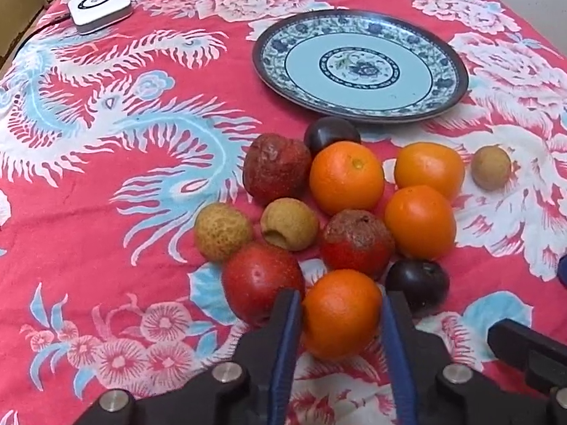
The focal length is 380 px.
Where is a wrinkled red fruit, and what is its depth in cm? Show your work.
Position in the image: (356, 243)
Edges: (322, 234), (394, 250)
Apparent span = √((394 − 322)² + (250 − 234)²) = 74 px
Real span ≈ 3.0 cm
Distance from the camera = focal length × real span / apparent span = 380 × 3.0 / 74 = 15.4 cm
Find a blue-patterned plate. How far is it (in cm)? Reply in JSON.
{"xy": [292, 80], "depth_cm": 23.3}
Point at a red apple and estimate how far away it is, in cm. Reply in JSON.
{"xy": [261, 281], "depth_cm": 12.5}
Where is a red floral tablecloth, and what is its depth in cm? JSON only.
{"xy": [64, 326], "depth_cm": 12.8}
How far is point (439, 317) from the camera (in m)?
0.153
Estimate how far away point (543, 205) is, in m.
0.197
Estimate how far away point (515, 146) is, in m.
0.228
